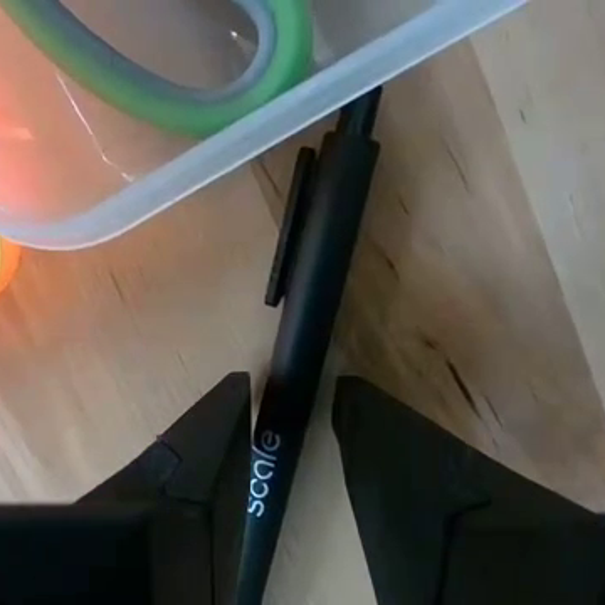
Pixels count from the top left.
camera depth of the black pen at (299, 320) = 96 mm
